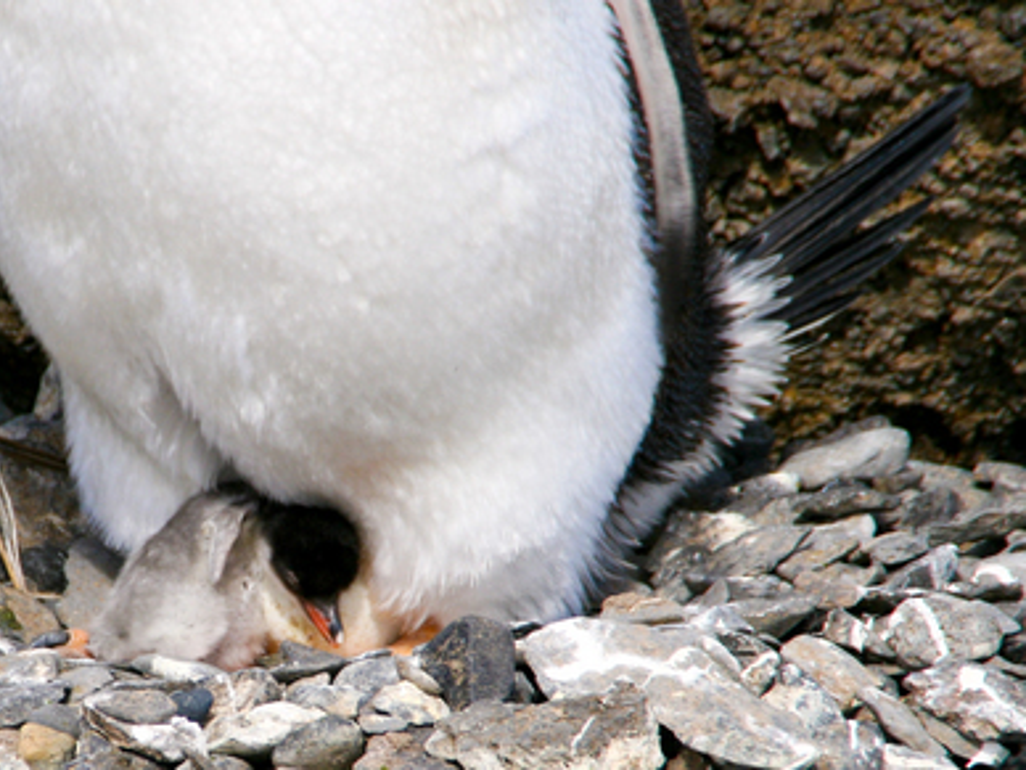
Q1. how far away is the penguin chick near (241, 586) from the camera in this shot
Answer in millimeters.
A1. That's 920 mm.

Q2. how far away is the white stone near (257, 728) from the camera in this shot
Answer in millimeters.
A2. That's 751 mm.

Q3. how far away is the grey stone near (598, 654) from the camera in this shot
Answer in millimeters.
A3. That's 804 mm.

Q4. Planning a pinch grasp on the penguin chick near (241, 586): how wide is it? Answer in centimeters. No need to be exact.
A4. That'd be about 9 cm.

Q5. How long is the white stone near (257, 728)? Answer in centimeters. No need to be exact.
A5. My estimate is 5 cm.

